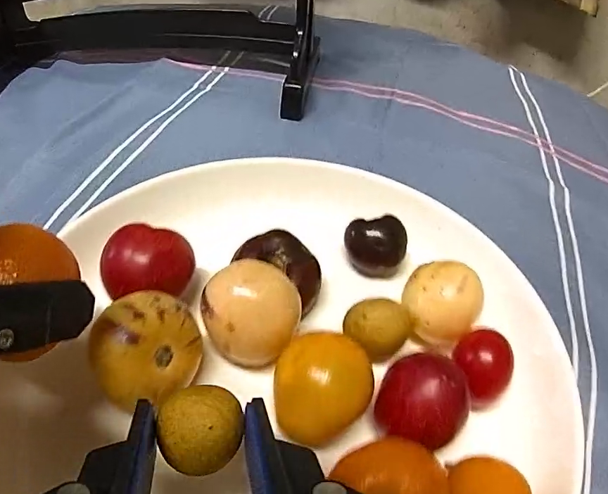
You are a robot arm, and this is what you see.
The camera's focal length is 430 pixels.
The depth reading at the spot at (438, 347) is 190 mm.
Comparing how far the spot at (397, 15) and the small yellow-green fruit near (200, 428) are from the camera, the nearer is the small yellow-green fruit near (200, 428).
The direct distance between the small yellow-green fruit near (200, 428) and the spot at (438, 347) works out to 125 mm.
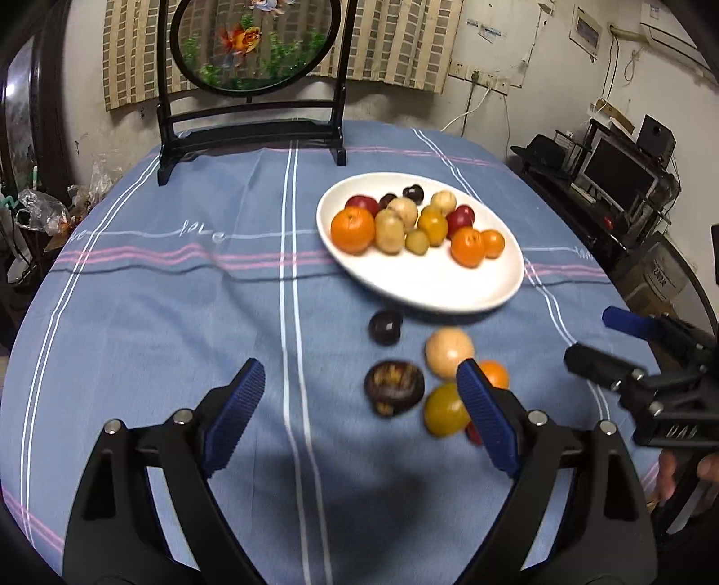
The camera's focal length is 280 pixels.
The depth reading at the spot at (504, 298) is 247 mm.
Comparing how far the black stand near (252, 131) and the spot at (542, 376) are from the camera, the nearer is the spot at (542, 376).
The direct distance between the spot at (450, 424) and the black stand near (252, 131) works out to 551 mm.
